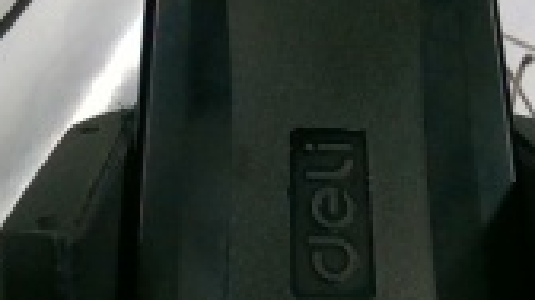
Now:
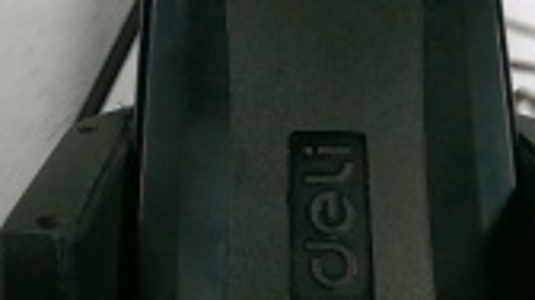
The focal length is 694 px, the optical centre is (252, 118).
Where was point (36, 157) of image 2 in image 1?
out of view
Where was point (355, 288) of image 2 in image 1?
moved
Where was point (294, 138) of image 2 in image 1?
moved
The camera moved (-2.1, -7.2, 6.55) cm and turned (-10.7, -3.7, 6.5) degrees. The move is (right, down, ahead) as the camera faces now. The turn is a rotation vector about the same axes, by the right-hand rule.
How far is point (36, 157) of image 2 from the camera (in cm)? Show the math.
Same point in image 1: out of view, so can't triangulate
Estimated depth ~ 12.0 cm
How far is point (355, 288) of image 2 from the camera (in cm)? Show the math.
Same point in image 1: it moved, so can't triangulate
Estimated depth ~ 7.5 cm
